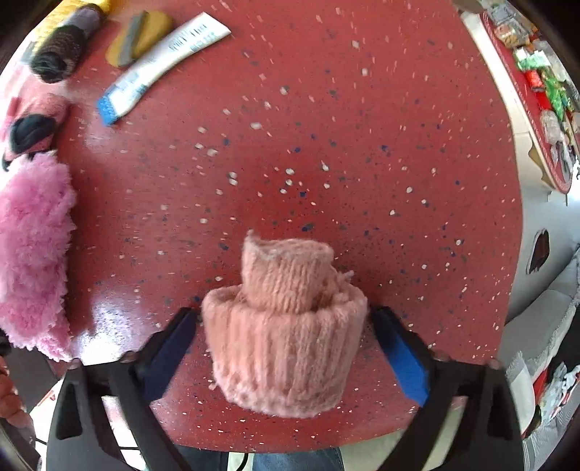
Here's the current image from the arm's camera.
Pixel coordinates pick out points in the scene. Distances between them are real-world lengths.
The segment joining point (x=137, y=141) and point (x=225, y=72) has a length of 2 inches.
Measured in 3D, the distance from point (x=251, y=99) to point (x=452, y=233) is 4 inches.
The distance between the lens and point (x=452, y=233) is 3 inches.
The estimated depth of point (x=178, y=188) from the camera is 3 inches.
The Euclidean distance from point (x=306, y=186) to point (x=392, y=247) measures 2 inches.
